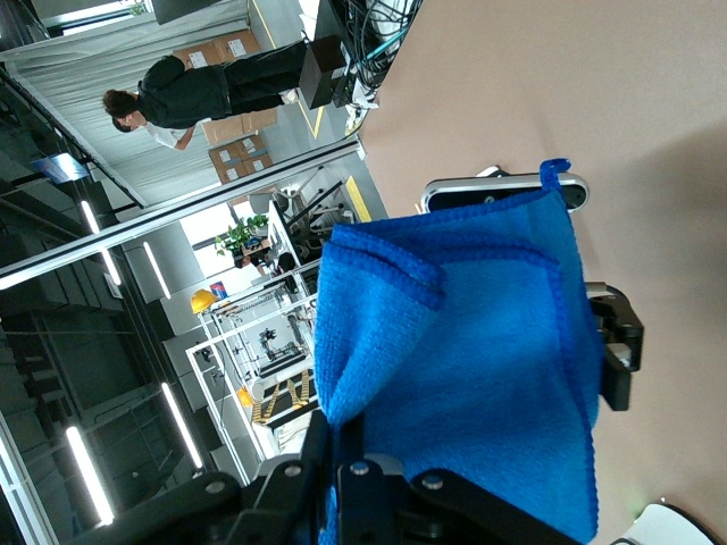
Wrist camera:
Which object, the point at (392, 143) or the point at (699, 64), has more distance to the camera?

The point at (392, 143)

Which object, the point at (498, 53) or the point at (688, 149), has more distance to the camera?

The point at (498, 53)

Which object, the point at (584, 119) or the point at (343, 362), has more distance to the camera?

The point at (584, 119)

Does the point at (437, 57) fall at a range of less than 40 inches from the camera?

Yes

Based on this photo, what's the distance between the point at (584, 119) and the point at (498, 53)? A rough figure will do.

Approximately 7 inches

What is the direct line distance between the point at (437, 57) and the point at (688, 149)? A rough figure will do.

Approximately 18 inches

